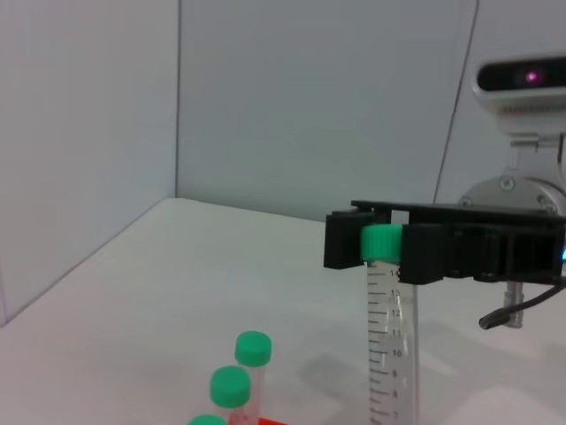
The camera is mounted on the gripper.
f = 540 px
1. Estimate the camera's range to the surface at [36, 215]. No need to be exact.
Approximately 491 mm.
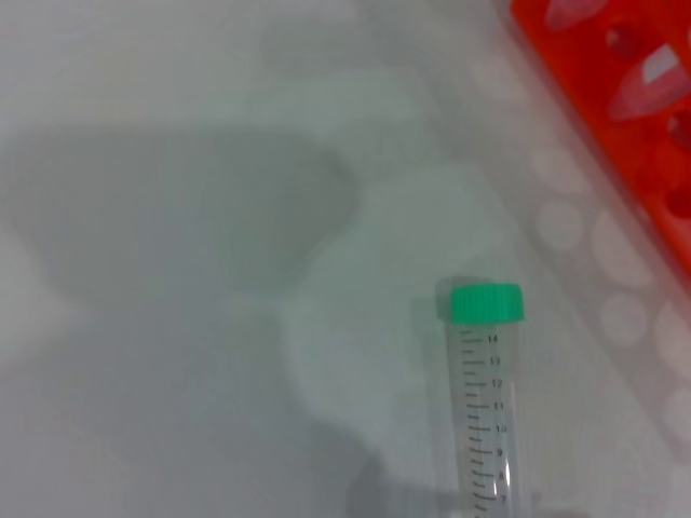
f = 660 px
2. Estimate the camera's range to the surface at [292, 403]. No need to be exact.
Approximately 193 mm.
